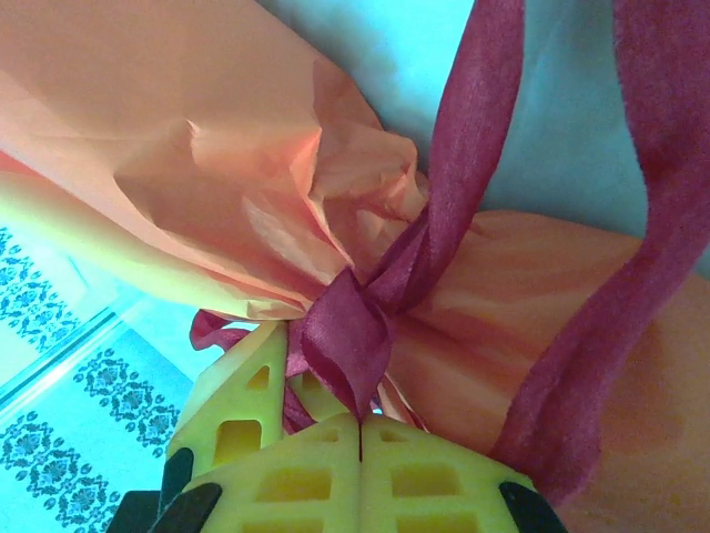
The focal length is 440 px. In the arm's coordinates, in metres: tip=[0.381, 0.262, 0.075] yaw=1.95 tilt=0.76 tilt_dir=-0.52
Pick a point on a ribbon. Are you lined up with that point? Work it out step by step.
Ribbon: at (455, 179)
Spot straight below the gripper: (390, 391)
Gap right in the image ≈ -0.008 m (measured in the arm's xy plane; from this camera angle, the point appears right of the landing spot)
Gap up in the image ≈ 0.036 m
Image right, in the arm's axes = (cos(yaw), sin(yaw)) = (cos(1.95), sin(1.95)) = (-0.370, 0.929)
Image up, in the arm's axes = (-sin(yaw), cos(yaw)) = (-0.929, -0.370)
Move = gap right × image right + gap up × image up = -0.008 × (-0.370, 0.929) + 0.036 × (-0.929, -0.370) = (-0.030, -0.021) m
Target = tip + move = (0.381, 0.262) + (-0.030, -0.021) = (0.351, 0.241) m
Distance to move = √((-0.030)² + (-0.021)²) = 0.037 m
Lined up (within 0.02 m)? 0.037 ≥ 0.02, so no
